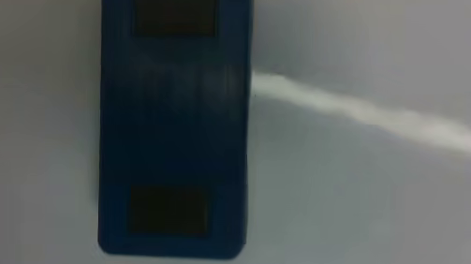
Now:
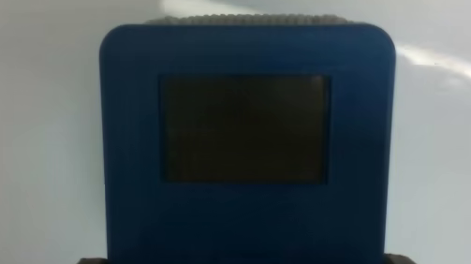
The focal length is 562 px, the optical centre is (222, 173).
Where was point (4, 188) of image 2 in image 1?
out of view
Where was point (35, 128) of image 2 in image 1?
out of view
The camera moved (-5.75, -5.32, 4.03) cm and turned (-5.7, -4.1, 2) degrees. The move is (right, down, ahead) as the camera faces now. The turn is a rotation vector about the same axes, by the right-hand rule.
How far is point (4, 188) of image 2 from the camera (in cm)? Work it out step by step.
In image 1: out of view, so can't triangulate
Depth: about 21.6 cm
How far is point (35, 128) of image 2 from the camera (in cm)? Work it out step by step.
In image 1: out of view, so can't triangulate
Depth: about 21.1 cm
